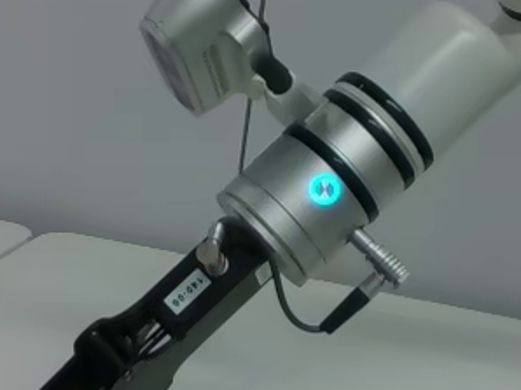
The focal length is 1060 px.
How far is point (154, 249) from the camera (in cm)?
90.8
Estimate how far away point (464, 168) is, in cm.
84.3
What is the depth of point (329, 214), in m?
0.470
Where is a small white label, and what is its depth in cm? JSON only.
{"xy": [191, 287], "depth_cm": 47.0}
